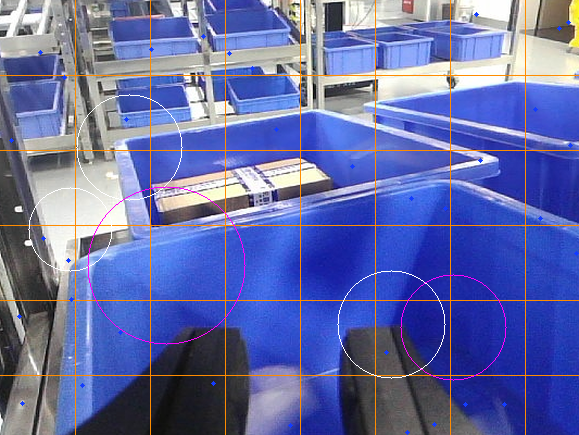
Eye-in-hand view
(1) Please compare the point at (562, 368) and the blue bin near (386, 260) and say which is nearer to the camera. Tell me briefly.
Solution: The point at (562, 368), it seems.
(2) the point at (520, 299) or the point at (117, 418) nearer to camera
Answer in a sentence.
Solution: The point at (117, 418) is closer to the camera.
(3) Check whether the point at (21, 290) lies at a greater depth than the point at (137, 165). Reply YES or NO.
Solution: NO
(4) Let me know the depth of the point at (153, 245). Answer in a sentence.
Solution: The depth is 39.4 centimetres.
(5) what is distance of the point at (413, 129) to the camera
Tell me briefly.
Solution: Approximately 79.7 centimetres.
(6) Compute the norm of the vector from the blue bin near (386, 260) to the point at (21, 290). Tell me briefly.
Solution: Looks like 48.6 centimetres.
